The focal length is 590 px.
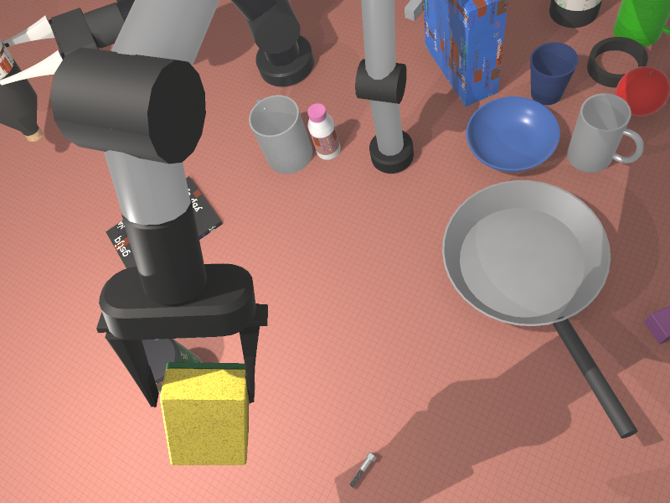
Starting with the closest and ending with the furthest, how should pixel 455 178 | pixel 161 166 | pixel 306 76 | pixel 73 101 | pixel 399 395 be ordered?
pixel 73 101 → pixel 161 166 → pixel 399 395 → pixel 455 178 → pixel 306 76

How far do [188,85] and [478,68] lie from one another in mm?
754

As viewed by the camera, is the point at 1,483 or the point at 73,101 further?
the point at 1,483

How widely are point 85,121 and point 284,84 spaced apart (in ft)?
2.83

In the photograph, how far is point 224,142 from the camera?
3.670 ft

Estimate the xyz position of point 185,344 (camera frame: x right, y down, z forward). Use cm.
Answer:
(-24.3, 15.0, 95.4)

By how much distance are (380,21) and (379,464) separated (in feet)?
1.97

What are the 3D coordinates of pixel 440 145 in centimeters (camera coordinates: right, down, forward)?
(18.6, -18.6, 103.2)

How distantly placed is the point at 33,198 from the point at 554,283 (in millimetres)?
965

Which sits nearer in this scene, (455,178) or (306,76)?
(455,178)

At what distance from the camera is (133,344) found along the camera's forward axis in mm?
465

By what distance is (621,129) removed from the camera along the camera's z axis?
0.86 meters

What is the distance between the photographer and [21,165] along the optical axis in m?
1.18

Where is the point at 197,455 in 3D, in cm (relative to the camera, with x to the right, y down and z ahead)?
(-12.9, 19.1, 55.1)

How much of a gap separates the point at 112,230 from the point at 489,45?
72.3 centimetres

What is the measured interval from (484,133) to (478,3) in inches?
8.85

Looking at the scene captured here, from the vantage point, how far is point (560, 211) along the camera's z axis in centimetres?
92.2

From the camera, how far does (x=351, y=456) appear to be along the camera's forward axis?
2.740ft

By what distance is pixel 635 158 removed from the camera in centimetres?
90.2

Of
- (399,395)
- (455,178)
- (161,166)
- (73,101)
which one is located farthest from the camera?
(455,178)

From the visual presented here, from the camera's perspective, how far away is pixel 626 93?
94.8 centimetres

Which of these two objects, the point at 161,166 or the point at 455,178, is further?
the point at 455,178

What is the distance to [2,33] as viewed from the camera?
1.37 metres
